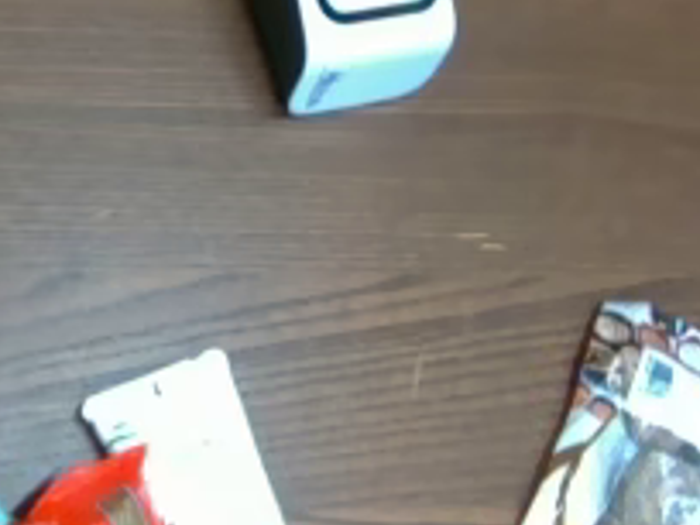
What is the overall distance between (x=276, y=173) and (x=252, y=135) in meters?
0.03

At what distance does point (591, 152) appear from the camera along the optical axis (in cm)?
69.8

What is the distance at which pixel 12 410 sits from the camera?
0.51m

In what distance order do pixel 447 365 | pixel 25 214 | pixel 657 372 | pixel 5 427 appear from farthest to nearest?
pixel 657 372
pixel 447 365
pixel 25 214
pixel 5 427

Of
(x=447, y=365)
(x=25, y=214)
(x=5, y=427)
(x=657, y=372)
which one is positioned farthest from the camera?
(x=657, y=372)

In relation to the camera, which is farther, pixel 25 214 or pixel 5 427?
pixel 25 214

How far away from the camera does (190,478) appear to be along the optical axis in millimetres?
521

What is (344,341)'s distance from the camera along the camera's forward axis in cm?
59.6

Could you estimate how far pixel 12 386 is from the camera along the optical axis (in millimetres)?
517

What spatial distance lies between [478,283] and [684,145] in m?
0.18

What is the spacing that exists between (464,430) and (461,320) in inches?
2.32

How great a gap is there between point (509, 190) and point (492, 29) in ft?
0.34

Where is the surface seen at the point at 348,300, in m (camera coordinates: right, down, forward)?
(-0.004, 0.020, 0.604)

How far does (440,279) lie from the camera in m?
0.63

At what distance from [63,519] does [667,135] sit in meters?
0.44

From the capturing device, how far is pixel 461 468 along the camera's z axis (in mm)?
601

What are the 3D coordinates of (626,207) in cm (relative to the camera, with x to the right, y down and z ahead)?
(15.4, -3.3, 69.5)

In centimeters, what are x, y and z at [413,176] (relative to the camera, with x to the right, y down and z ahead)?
(3.2, -4.8, 64.4)

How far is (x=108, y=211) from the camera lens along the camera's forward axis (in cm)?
56.4

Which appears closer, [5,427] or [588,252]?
[5,427]

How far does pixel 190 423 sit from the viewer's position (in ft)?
1.76

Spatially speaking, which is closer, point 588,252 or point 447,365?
point 447,365

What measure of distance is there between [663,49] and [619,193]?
11.2 cm
